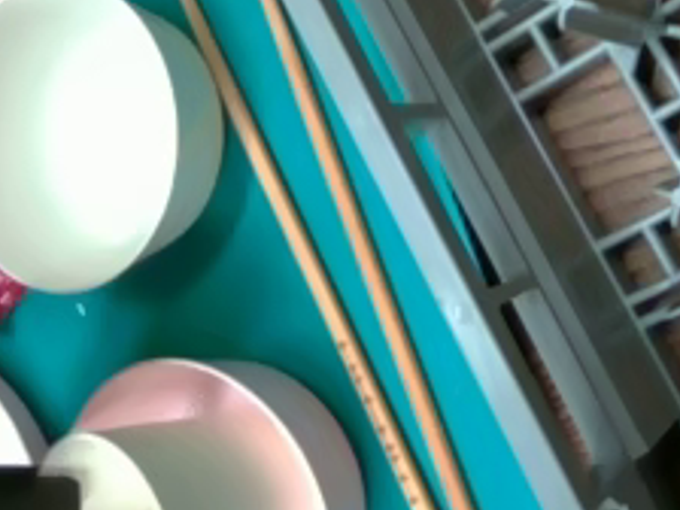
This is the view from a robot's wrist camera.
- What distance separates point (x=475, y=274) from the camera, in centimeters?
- 23.9 centimeters
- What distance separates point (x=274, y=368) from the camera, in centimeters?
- 38.9 centimeters
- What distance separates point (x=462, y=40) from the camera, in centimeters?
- 30.0 centimeters
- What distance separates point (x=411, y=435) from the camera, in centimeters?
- 36.2 centimeters
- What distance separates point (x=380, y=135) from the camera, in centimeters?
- 24.1 centimeters
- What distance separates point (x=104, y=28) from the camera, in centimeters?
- 36.8 centimeters
